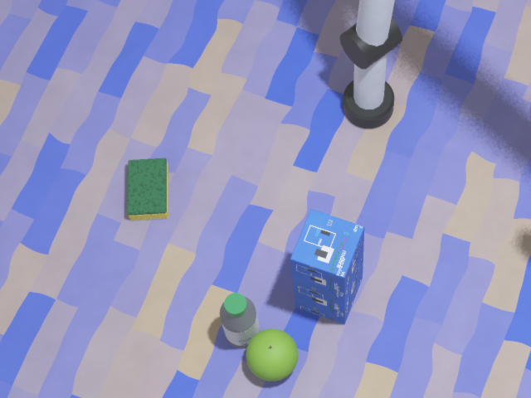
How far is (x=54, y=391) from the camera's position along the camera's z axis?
166.0 cm

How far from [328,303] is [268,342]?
0.099 meters

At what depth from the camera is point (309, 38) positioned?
1.875m

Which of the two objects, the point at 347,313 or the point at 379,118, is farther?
the point at 379,118

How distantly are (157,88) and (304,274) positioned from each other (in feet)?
1.544

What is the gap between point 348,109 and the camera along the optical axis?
5.839 ft

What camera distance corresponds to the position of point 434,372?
1637mm

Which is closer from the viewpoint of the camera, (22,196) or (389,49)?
(389,49)

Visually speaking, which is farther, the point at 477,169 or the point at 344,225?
the point at 477,169

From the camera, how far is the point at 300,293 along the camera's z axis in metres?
1.621

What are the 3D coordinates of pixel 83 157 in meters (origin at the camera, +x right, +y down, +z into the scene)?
(-0.282, -0.065, 1.812)

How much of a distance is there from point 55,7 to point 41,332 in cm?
56.2

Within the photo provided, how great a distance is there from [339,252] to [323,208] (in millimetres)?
244

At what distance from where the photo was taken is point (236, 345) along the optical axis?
5.437 ft

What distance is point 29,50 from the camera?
189.8cm

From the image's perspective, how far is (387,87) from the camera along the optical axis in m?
1.789

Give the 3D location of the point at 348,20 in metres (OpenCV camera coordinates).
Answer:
(0.134, -0.288, 1.884)
